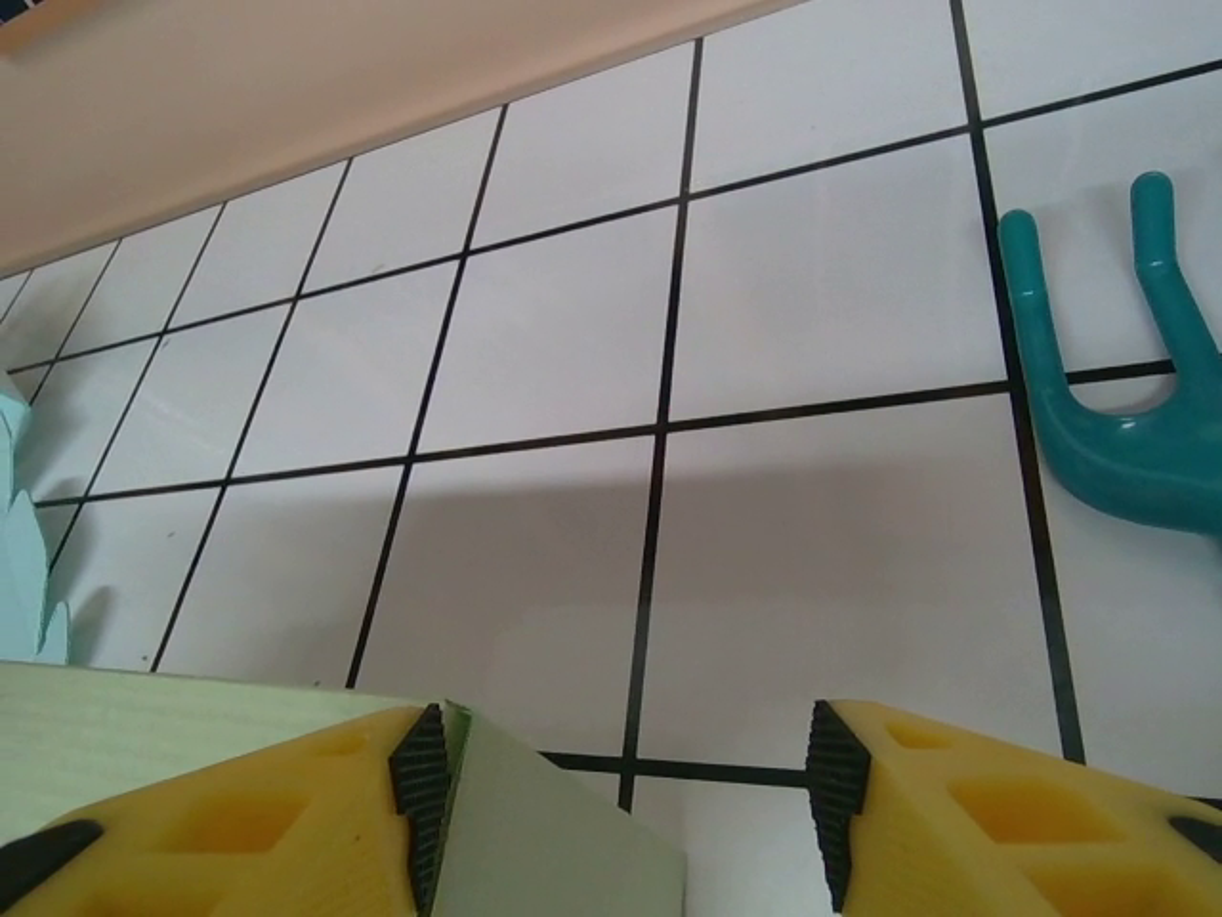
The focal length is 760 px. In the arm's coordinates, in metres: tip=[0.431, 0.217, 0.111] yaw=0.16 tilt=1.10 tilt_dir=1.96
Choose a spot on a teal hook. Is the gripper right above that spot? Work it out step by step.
Teal hook: pixel (1138, 465)
Spot straight below the gripper: (806, 839)
Gap right in the image ≈ 0.087 m
Gap up in the image ≈ 0.070 m
Image right, in the arm's axes = (cos(yaw), sin(yaw)) = (cos(0.16), sin(0.16)) = (0.987, 0.159)
Image up, in the arm's axes = (-sin(yaw), cos(yaw)) = (-0.159, 0.987)
Move = gap right × image right + gap up × image up = 0.087 × (0.987, 0.159) + 0.070 × (-0.159, 0.987) = (0.075, 0.083) m
Goal = tip + move = (0.431, 0.217) + (0.075, 0.083) = (0.506, 0.300) m
Length of the move = √(0.075² + 0.083²) = 0.112 m
Lined up (within 0.02 m)? 0.112 ≥ 0.02, so no
